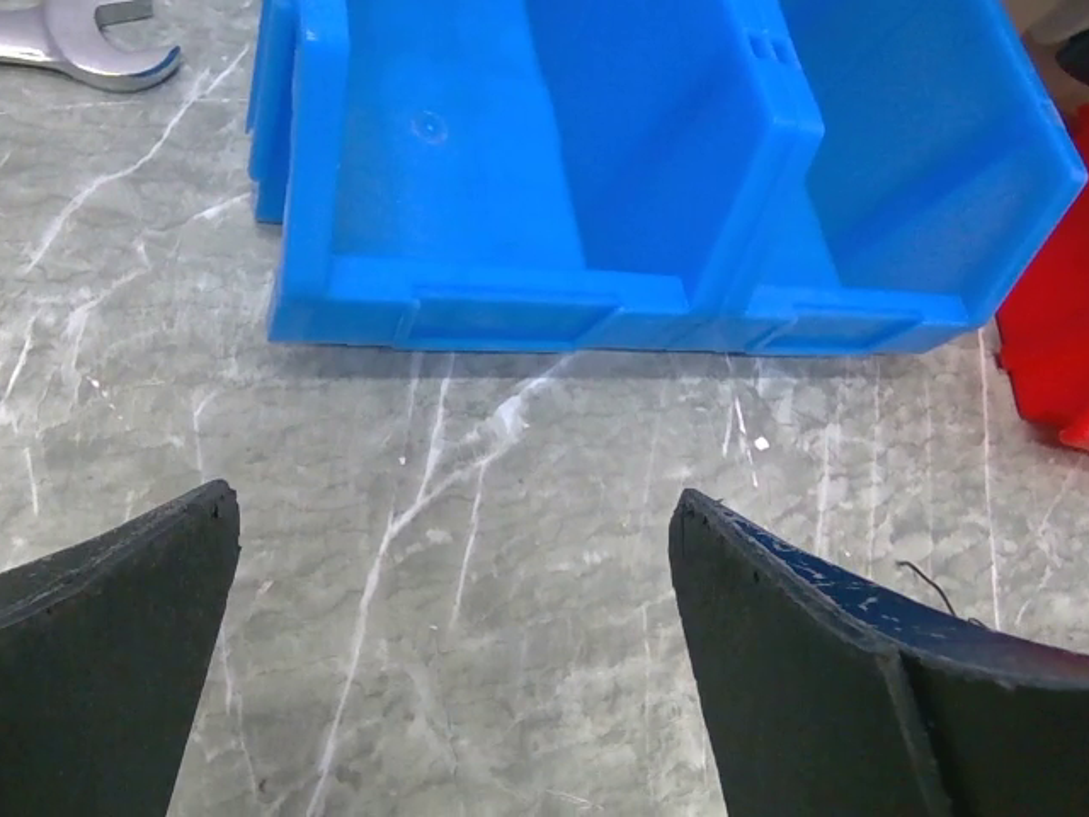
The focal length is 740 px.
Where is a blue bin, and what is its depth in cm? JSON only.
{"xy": [763, 177], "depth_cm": 23.2}
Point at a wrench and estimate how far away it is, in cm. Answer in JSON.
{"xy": [46, 34], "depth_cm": 26.2}
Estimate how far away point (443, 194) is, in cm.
30.3
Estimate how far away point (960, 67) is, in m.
0.32
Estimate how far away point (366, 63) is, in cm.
31.3
